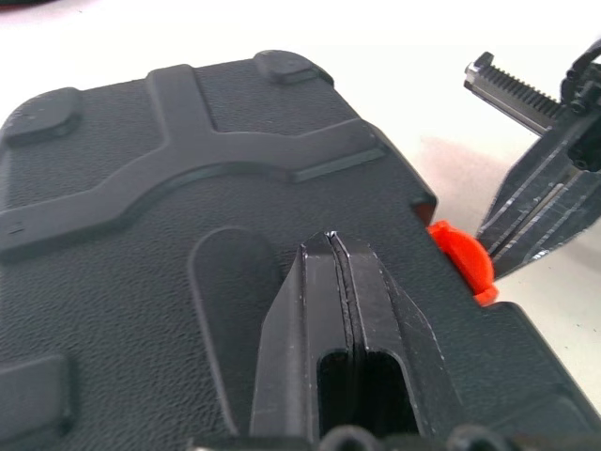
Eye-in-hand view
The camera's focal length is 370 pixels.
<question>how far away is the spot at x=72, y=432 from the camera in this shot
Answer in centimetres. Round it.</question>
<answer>8</answer>
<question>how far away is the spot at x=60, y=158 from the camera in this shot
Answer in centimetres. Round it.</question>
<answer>14</answer>
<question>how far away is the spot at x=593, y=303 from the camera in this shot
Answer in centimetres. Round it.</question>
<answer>16</answer>
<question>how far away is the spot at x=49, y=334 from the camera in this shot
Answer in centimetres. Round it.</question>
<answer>9</answer>
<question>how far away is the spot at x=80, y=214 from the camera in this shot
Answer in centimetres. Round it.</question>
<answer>11</answer>
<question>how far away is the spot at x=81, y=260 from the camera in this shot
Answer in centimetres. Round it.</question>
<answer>10</answer>
